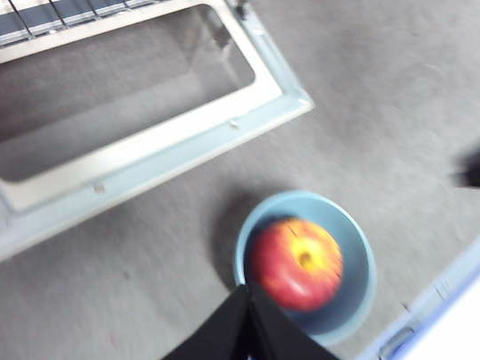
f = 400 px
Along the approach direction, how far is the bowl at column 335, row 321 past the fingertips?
177 mm or so.
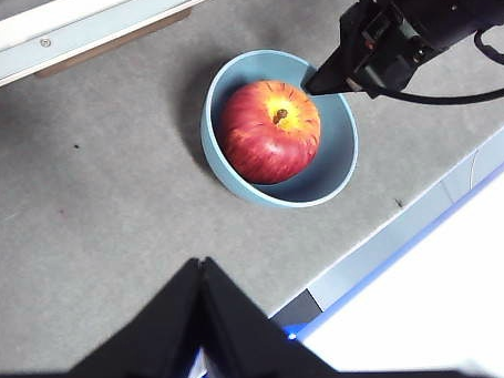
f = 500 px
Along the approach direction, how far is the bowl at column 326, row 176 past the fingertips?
248 mm or so.
